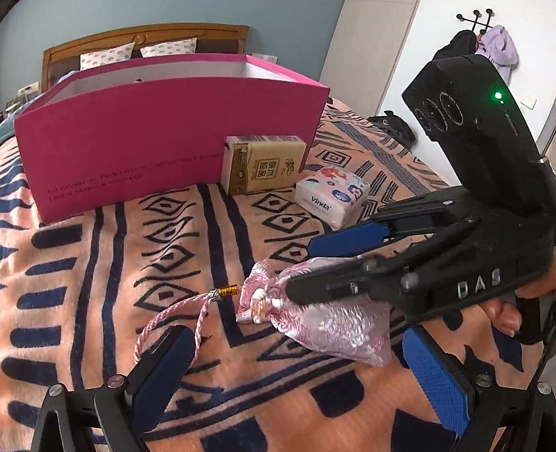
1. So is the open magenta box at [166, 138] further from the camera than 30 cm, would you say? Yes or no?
No
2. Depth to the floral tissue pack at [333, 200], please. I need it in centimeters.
About 22.1 cm
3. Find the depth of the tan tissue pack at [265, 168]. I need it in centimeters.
About 23.4 cm
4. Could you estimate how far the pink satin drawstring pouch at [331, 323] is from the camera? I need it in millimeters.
About 127 mm
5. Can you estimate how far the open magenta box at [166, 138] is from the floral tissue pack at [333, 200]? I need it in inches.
About 6.1 in
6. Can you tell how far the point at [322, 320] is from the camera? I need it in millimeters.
About 128 mm
